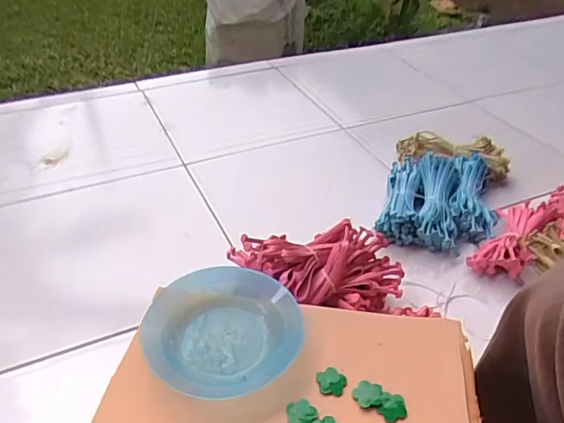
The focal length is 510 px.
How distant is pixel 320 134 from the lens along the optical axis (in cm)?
112.3

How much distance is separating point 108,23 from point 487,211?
2.05m

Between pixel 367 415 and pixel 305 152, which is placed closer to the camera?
pixel 367 415

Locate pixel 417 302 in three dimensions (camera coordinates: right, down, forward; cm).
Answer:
(20.9, 14.0, 78.1)

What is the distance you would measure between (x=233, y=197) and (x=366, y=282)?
25.05 inches

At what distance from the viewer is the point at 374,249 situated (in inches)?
29.68

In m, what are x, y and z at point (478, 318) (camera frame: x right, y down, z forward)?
(0.291, 0.158, 0.750)

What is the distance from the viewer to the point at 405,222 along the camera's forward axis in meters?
0.84

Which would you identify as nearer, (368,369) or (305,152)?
(368,369)

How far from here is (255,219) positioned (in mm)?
1417

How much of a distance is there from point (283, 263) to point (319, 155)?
0.57 metres

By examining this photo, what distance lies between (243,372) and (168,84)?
3.643 feet

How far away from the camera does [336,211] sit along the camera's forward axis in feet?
4.93

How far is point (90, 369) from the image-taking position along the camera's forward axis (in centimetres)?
71.2

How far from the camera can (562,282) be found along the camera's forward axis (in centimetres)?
33.3

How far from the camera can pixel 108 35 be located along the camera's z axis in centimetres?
224.0

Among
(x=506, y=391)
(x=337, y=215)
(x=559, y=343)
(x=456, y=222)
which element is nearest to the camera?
(x=559, y=343)

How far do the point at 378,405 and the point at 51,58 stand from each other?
2012 mm

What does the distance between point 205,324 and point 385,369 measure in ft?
0.51

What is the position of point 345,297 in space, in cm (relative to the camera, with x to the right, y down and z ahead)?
(9.0, 12.3, 72.3)

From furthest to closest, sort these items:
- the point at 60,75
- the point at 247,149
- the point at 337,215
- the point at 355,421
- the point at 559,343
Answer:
the point at 60,75, the point at 337,215, the point at 247,149, the point at 355,421, the point at 559,343

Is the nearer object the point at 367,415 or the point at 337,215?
the point at 367,415

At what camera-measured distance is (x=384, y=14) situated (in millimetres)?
1856
